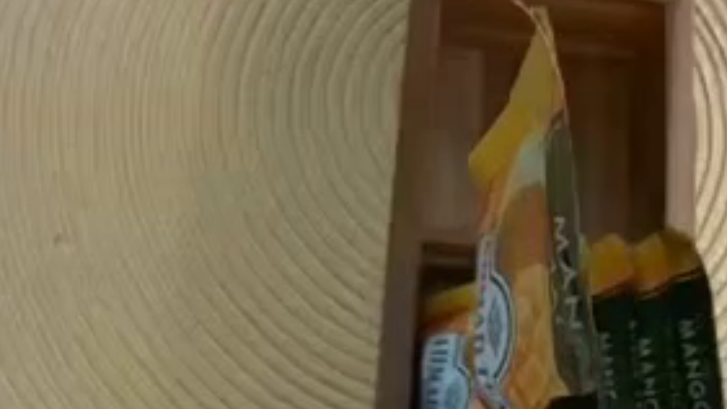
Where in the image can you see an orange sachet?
(526,229)

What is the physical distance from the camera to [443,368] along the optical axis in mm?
193

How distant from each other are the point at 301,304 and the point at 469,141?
7.1 cm

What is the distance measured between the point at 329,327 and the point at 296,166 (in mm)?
51

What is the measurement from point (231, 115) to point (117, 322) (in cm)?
7.1

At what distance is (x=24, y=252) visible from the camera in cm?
26.2

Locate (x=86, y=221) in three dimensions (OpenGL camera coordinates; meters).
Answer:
(-0.078, -0.006, -0.264)

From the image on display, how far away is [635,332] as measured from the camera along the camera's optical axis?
0.174 m

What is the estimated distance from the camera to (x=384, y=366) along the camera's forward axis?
0.660 feet

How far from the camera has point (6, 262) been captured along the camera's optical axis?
0.261 m

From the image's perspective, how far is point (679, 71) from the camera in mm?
225

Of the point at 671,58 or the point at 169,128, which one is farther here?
the point at 169,128

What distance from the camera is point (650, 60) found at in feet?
0.781

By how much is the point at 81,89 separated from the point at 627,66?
16.5 cm

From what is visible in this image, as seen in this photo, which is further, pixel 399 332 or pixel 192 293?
pixel 192 293

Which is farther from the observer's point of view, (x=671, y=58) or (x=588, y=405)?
(x=671, y=58)

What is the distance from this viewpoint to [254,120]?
275 mm

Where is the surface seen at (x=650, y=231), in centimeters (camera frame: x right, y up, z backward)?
(7.9, -0.7, -22.5)
